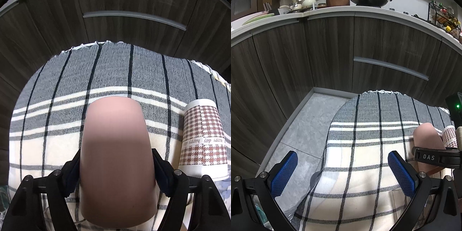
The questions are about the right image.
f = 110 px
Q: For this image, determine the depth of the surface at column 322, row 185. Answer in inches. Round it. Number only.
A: 7
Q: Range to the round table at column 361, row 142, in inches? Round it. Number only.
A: 9
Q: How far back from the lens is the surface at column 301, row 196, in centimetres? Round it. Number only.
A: 50
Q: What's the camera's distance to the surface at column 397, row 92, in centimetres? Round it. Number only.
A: 36
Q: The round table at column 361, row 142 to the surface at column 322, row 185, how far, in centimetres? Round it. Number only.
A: 12
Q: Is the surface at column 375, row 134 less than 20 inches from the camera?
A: Yes.
